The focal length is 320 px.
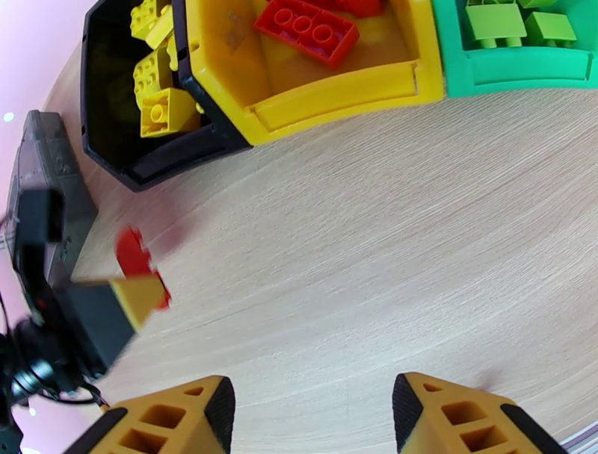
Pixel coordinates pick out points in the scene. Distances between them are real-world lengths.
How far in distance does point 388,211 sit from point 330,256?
0.052 meters

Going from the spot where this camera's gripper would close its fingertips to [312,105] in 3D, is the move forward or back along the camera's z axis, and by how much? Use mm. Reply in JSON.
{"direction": "forward", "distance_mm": 73}

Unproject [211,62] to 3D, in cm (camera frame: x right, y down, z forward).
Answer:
(-5.0, -9.0, 13.9)

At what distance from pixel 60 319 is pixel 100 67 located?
0.650ft

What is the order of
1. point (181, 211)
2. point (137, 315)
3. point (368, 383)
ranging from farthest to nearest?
point (181, 211)
point (368, 383)
point (137, 315)

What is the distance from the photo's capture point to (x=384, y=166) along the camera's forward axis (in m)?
0.196

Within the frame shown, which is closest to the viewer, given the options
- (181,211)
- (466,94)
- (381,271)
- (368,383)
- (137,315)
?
(466,94)

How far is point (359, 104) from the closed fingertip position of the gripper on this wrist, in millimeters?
140

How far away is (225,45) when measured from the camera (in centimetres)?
15.1

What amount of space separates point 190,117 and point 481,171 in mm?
206

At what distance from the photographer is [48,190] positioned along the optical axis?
0.160 metres

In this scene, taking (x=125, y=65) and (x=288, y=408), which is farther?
(x=288, y=408)

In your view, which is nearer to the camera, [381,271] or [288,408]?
[381,271]

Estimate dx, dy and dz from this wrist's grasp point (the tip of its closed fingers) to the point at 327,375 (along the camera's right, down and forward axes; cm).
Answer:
(1.4, 6.8, 15.4)

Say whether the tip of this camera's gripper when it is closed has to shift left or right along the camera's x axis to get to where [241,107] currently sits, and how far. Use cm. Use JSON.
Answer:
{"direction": "left", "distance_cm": 3.9}

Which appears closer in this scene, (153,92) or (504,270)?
(504,270)

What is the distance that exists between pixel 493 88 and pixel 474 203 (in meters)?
0.077

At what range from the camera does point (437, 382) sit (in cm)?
7.8

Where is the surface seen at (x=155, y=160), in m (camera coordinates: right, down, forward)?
(-0.111, -0.055, 0.204)

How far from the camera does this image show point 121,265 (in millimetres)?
193

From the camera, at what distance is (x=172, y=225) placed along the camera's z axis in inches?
10.41

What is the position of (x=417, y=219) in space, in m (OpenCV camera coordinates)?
(0.071, -0.010, 0.196)

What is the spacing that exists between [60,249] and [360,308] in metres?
0.330

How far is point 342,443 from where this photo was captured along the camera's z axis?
25.8 cm

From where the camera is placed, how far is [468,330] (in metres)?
0.198

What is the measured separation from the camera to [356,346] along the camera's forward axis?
0.752ft

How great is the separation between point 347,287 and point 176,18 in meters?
0.213
